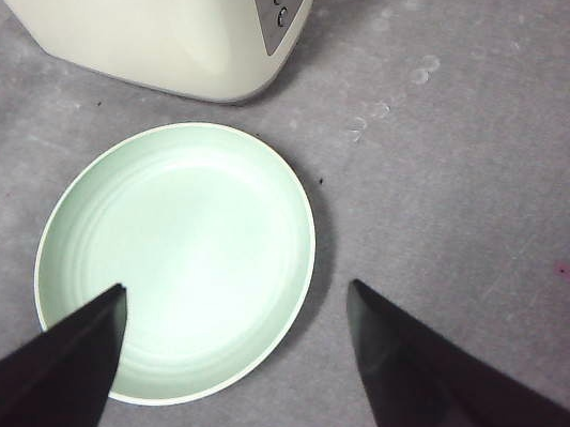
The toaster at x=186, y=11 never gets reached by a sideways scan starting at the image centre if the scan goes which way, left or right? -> right
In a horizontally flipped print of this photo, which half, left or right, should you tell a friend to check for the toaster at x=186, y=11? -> right
